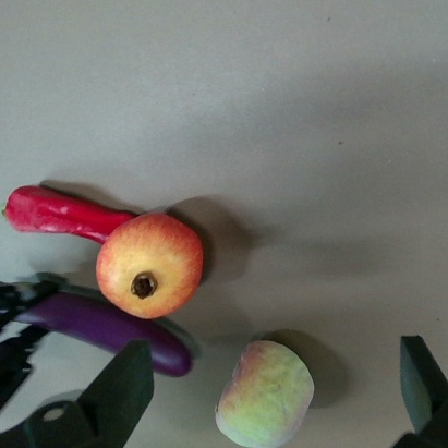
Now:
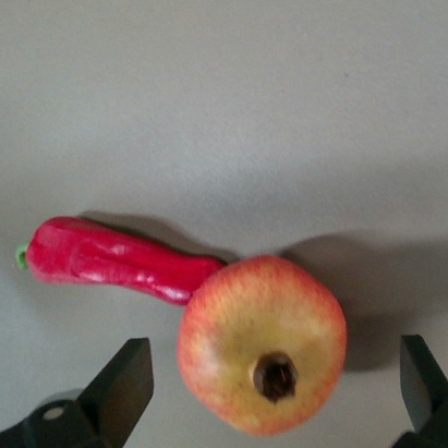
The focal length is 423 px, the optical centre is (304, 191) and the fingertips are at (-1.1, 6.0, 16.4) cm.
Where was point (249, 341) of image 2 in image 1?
[129, 266]
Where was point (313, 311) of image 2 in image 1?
[170, 248]
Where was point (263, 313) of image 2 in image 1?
[137, 251]
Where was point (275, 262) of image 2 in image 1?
[151, 219]
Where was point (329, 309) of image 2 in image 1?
[183, 246]
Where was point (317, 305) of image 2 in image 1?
[174, 245]
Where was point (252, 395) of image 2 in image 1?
[133, 295]
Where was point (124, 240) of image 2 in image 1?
[68, 203]
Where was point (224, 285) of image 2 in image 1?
[117, 235]
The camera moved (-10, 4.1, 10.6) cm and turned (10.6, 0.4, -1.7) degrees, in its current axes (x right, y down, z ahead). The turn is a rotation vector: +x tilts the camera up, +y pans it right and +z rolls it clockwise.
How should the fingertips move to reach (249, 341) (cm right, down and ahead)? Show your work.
Match in image 1: (129, 266)
Lens distortion: small
Without the rotation = (129, 266) rotated by (-10.6, -0.4, 1.7) degrees = (113, 345)
Parallax in x = 113 - 249 = -136 px
Pixels from centre = 113 - 304 = -191 px
Depth = (focal length · move right - pixels from centre · move ahead) / parallax = (423 · (-10) - (-191) · 10.6) / (-136) = (-4230 - (-2024.6)) / (-136) = -2205.4 / (-136) = 16.2 cm
Right of the camera = (x - centre x) · depth / focal length = (249 - 304) · 16.2 / 423 = -2.1 cm
Down from the camera = (y - centre y) · depth / focal length = (341 - 191) · 16.2 / 423 = 5.7 cm
From the fingertips = (right, down, depth) - fingertips = (-2.1, 5.7, 16.2) - (-1.1, 6.0, 16.4) = (-1.0, -0.3, -0.2) cm
If I closed now, would that point be between the fingertips? yes
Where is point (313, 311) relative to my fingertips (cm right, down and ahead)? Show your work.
Match in image 1: (170, 248)
Lens distortion: small
Without the rotation = (170, 248) rotated by (-10.6, -0.4, 1.7) degrees = (158, 327)
Parallax in x = 158 - 313 = -155 px
Pixels from centre = 158 - 304 = -146 px
Depth = (focal length · move right - pixels from centre · move ahead) / parallax = (423 · (-10) - (-146) · 10.6) / (-155) = (-4230 - (-1547.6)) / (-155) = -2682.4 / (-155) = 17.3 cm
Right of the camera = (x - centre x) · depth / focal length = (313 - 304) · 17.3 / 423 = 0.4 cm
Down from the camera = (y - centre y) · depth / focal length = (311 - 191) · 17.3 / 423 = 4.9 cm
From the fingertips = (right, down, depth) - fingertips = (0.4, 4.9, 17.3) - (-1.1, 6.0, 16.4) = (1.5, -1.1, 0.9) cm
If I closed now, would that point be between the fingertips? maybe
